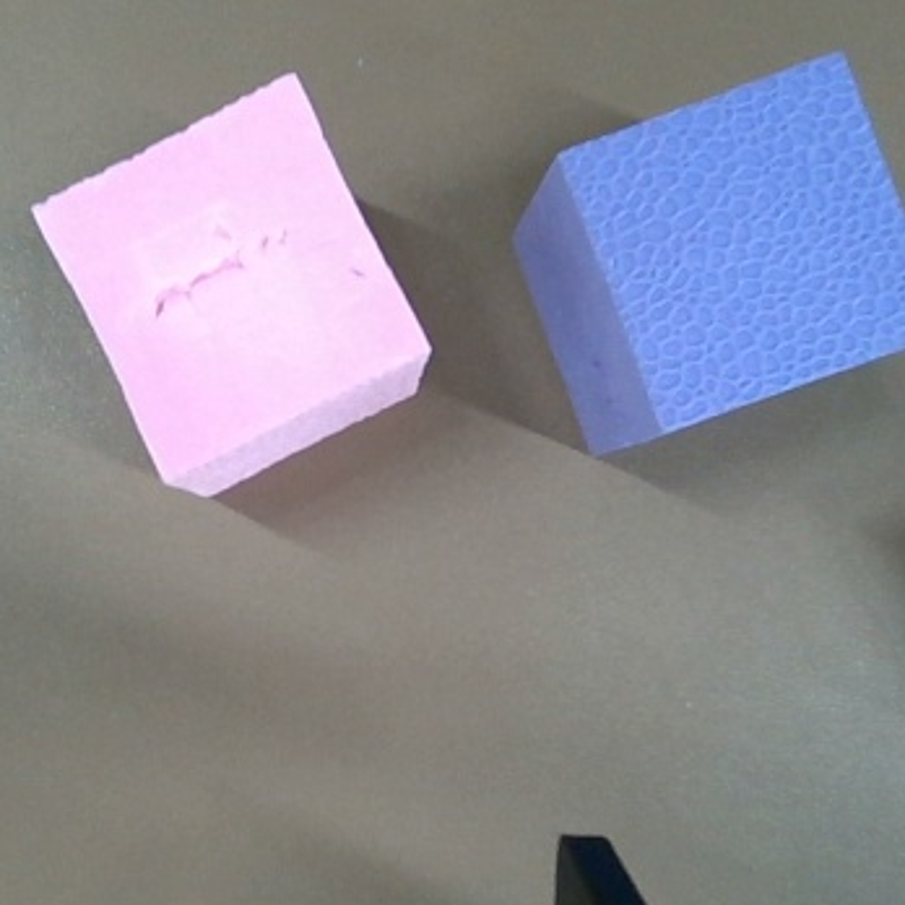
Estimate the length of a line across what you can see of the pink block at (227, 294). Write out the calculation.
Real span ~ 5.7 cm
Opposite edges: (107, 354), (366, 227)
Span in the image = sqrt((366 - 107)**2 + (354 - 227)**2) = 288 px
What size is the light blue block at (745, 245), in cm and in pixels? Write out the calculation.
Real span ~ 7.6 cm
Opposite edges: (544, 319), (893, 191)
Span in the image = sqrt((893 - 544)**2 + (319 - 191)**2) = 372 px
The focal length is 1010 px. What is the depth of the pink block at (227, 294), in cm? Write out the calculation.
Depth = focal length * real span / span in the image = 1010 * 5.7 / 288 = 20.0 cm
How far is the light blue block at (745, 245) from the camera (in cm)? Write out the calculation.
Depth = focal length * real span / span in the image = 1010 * 7.6 / 372 = 20.6 cm
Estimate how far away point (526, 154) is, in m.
0.26
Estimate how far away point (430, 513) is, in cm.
25.7
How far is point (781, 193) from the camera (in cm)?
19.5
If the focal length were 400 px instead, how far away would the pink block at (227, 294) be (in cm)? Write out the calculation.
Depth = focal length * real span / span in the image = 400 * 5.7 / 288 = 7.9 cm
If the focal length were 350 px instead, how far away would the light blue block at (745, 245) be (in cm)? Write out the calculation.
Depth = focal length * real span / span in the image = 350 * 7.6 / 372 = 7.2 cm
